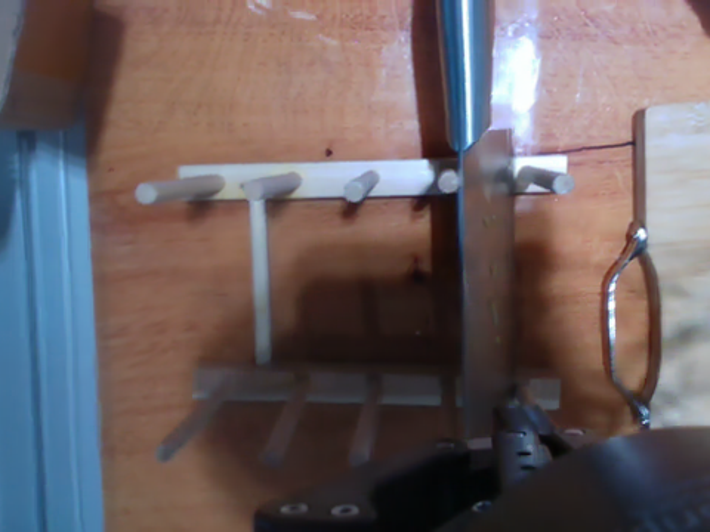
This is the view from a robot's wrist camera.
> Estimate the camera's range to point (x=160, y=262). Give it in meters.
About 0.402 m.
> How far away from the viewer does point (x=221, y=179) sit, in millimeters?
Somewhere near 364 mm.
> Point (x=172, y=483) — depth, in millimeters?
About 421 mm from the camera.
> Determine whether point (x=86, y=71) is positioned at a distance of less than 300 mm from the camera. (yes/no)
no
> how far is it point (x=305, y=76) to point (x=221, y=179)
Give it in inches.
Around 3.0 in, point to point.
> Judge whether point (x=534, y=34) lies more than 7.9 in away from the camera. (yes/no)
yes
